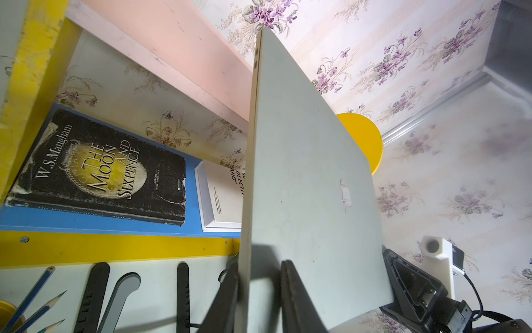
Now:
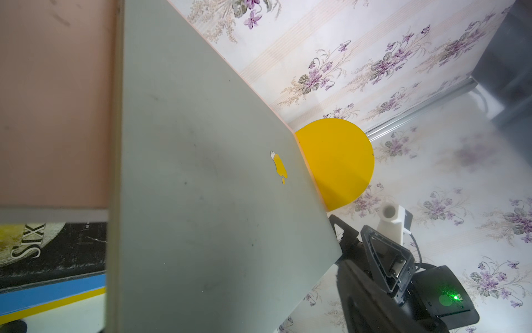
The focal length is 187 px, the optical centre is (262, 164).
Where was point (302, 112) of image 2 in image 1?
hidden
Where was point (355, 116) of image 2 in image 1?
[368, 117]
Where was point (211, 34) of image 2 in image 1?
[241, 53]
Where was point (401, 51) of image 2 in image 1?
[399, 52]
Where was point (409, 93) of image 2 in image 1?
[420, 92]
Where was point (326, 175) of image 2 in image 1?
hidden
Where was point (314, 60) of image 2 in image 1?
[321, 66]
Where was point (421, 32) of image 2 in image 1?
[414, 34]
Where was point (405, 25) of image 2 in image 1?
[396, 30]
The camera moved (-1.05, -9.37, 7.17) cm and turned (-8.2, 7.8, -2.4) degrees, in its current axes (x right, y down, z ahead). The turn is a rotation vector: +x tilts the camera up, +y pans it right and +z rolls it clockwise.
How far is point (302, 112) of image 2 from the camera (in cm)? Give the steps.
Same point in image 1: hidden, so can't triangulate
Depth: about 51.9 cm
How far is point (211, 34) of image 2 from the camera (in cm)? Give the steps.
Same point in image 1: (241, 53)
Lens distortion: small, but non-square pixels can throw off triangulation
Depth: about 27.8 cm
